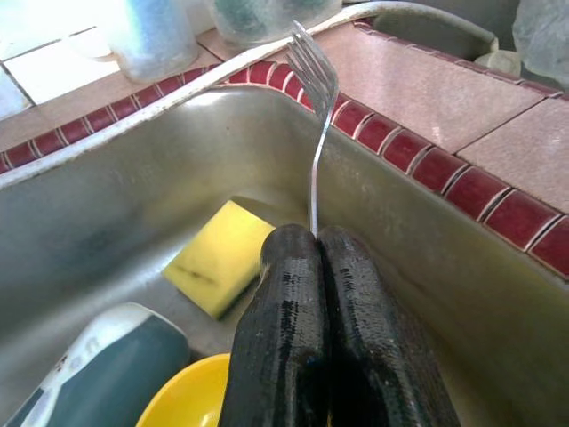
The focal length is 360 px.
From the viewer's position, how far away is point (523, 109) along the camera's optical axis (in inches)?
6.60

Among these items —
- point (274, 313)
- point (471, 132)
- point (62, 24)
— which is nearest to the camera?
point (274, 313)

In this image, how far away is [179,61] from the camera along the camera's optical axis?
275mm

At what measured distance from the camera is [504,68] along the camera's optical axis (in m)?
0.35

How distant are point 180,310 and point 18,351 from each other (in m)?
0.14

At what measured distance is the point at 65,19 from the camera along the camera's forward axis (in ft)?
0.92

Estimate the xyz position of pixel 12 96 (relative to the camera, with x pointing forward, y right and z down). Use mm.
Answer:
(289, -221, -93)

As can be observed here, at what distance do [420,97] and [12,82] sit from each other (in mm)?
306

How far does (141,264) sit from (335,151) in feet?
0.70

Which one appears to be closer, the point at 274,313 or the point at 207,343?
the point at 274,313

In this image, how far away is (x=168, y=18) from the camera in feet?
0.84

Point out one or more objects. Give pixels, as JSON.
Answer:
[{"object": "fork", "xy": [324, 87]}]

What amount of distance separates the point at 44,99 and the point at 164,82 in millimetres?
114

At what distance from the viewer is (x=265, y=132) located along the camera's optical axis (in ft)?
0.91

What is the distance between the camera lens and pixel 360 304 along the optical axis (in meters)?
0.07

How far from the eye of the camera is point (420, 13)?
1.011 feet

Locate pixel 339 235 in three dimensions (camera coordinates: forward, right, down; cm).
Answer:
(9.1, 1.3, 0.6)

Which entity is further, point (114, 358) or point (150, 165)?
point (150, 165)
